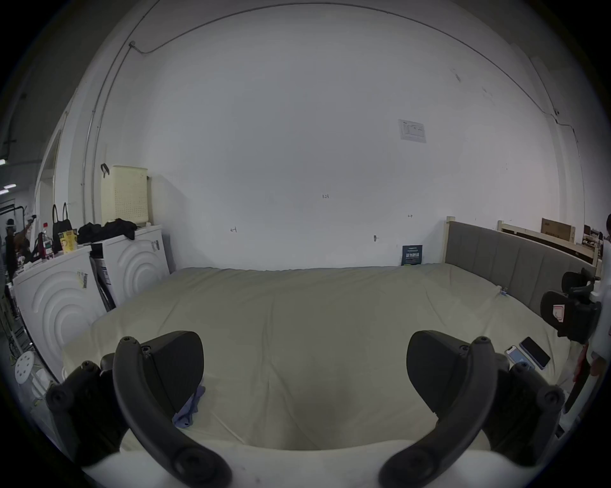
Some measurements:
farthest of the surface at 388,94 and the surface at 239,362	The surface at 388,94.
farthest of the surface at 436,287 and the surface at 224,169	The surface at 224,169.
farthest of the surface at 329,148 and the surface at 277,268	The surface at 277,268.
